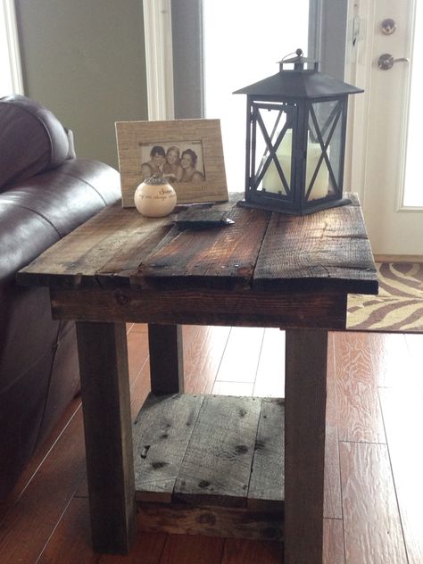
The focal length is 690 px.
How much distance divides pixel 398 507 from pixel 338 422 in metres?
0.39

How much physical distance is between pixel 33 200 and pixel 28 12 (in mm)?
2023

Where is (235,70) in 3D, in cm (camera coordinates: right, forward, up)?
(11, 326, 101)

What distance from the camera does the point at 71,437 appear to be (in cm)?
189

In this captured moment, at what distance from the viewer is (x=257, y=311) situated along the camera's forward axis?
1184 millimetres

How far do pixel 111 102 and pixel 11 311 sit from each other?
84.0 inches

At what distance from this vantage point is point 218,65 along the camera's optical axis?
3.27 meters

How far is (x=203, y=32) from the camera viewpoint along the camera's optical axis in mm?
3223

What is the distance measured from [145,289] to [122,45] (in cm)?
230

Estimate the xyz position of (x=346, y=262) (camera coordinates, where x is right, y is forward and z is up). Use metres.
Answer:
(0.23, 1.19, 0.03)

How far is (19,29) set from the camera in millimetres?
3254

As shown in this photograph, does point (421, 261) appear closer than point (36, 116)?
No

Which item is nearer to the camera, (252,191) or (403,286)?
(252,191)

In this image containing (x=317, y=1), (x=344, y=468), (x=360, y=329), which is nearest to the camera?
(x=344, y=468)

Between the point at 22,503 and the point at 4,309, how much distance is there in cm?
55

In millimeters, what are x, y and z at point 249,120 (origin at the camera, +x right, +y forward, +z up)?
(87, 1575, 369)

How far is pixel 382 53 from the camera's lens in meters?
3.14

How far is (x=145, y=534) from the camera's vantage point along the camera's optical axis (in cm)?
151

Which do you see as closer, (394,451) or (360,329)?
(394,451)

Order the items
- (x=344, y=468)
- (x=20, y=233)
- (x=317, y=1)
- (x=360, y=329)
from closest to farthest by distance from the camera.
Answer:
(x=20, y=233)
(x=344, y=468)
(x=360, y=329)
(x=317, y=1)

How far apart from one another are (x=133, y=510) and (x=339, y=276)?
72 centimetres

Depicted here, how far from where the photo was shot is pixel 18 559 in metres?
1.43

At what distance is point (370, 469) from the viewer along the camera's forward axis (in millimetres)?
1729
